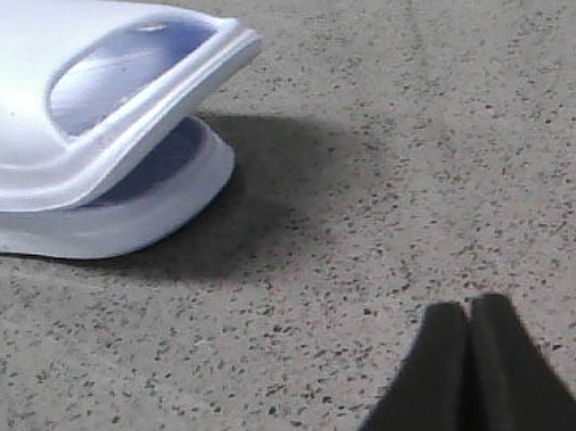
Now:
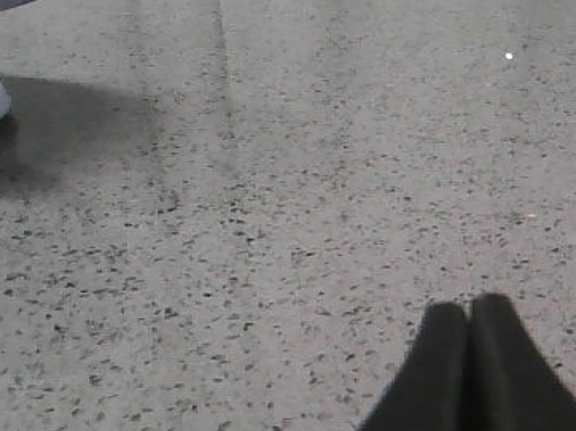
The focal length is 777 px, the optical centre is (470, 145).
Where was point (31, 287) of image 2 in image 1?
[291, 403]
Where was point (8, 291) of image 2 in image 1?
[272, 410]
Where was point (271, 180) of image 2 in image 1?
[497, 237]
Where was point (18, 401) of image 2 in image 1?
out of view
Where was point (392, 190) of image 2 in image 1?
out of view
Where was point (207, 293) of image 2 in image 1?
hidden
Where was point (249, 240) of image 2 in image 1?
hidden
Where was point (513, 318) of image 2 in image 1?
on the gripper
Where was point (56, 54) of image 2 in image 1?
[263, 80]
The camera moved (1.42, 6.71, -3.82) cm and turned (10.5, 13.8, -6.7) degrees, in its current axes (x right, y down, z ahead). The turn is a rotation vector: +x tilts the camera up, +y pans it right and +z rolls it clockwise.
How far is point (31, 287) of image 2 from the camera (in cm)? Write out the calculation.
Match in image 1: (291, 403)
Lens distortion: small
Corrected for the turn = (291, 403) rotated by (-10.5, -13.8, 6.7) degrees = (6, 570)
Shift in y = 570 - 287 = 283 px
Pixels from centre = 570 - 145 = 425 px
Depth = (focal length * move down - pixels from centre * move ahead) / shift = (777 * 6.71 - 425 * (-3.82)) / 283 = (5213.67 - (-1623.5)) / 283 = 6837.17 / 283 = 24.2 cm
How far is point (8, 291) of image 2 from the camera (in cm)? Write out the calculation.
Match in image 1: (272, 410)
Lens distortion: small
Corrected for the turn = (272, 410) rotated by (-10.5, -13.8, 6.7) degrees = (-21, 579)
Shift in y = 579 - 291 = 288 px
Pixels from centre = 579 - 145 = 434 px
Depth = (focal length * move down - pixels from centre * move ahead) / shift = (777 * 6.71 - 434 * (-3.82)) / 288 = (5213.67 - (-1657.88)) / 288 = 6871.55 / 288 = 23.9 cm
